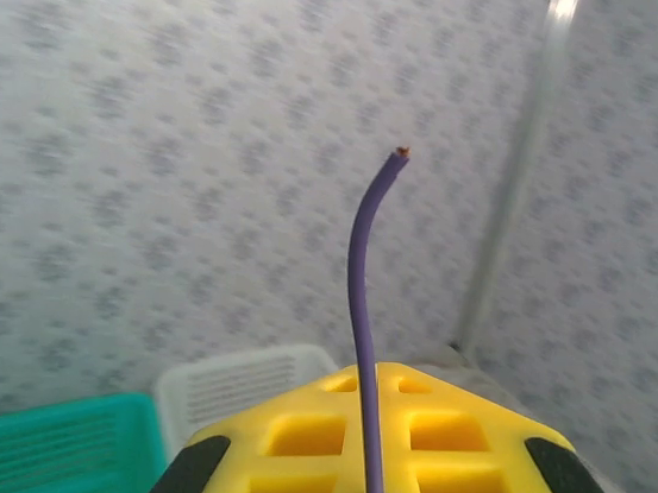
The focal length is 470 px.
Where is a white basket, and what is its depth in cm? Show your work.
Pixel: (201, 392)
Endpoints: (161, 419), (300, 344)
Size in pixels = √((300 - 161)² + (419 - 344)²) = 158 px
Physical size ≈ 24.3 cm
Distance from the camera = focal length × physical size / size in pixels = 470 × 24.3 / 158 = 72.3 cm
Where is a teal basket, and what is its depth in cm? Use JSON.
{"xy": [95, 448], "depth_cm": 59.7}
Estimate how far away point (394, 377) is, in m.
0.084
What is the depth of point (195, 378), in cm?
68.6
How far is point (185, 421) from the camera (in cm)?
68.5
